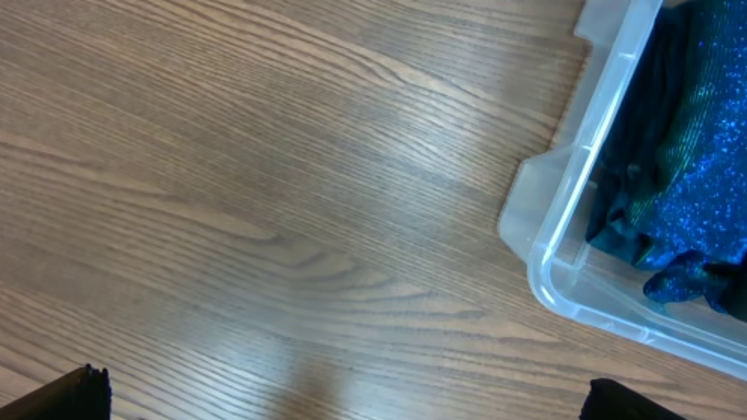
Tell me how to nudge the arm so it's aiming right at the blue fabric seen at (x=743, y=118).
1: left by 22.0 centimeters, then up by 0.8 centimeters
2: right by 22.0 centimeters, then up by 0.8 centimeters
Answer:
2
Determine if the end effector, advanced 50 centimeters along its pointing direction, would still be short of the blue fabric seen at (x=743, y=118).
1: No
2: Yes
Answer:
1
